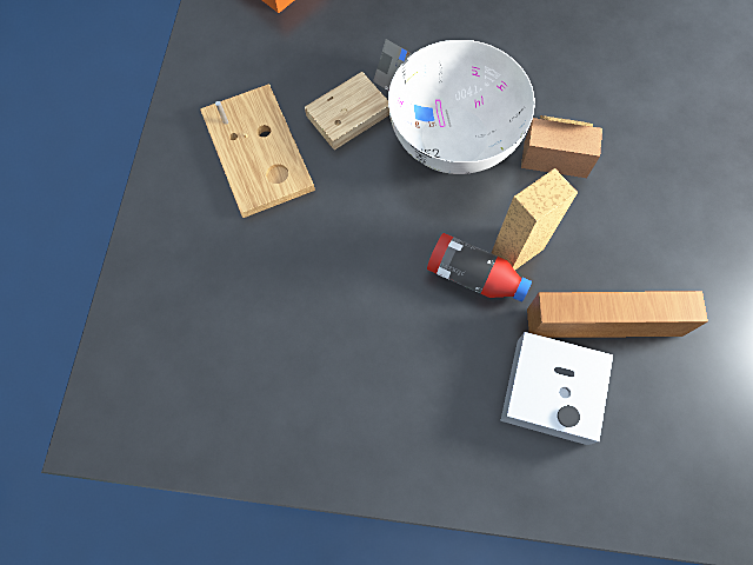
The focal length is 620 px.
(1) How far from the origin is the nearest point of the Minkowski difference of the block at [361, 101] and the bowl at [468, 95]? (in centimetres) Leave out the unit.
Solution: 2.4
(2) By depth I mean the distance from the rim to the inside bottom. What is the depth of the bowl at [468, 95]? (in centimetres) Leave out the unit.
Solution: 9.0
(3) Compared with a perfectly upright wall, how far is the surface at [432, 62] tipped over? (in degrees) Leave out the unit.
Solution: 17
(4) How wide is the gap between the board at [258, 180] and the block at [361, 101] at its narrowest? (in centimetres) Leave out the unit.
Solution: 3.3
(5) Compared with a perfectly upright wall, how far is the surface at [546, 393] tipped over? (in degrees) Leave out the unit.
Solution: 90
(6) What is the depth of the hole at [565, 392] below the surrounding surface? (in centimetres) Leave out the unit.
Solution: 1.0
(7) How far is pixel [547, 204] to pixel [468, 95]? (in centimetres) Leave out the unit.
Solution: 30.5
